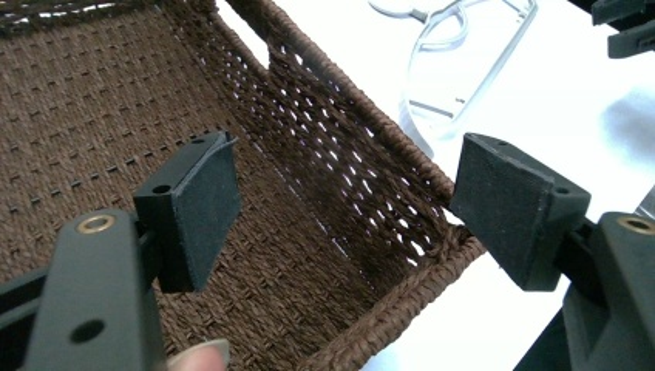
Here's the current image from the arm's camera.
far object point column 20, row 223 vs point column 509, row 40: point column 509, row 40
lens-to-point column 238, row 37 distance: 24 centimetres
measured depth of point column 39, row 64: 28 centimetres
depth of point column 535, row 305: 24 centimetres
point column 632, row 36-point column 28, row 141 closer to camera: point column 28, row 141
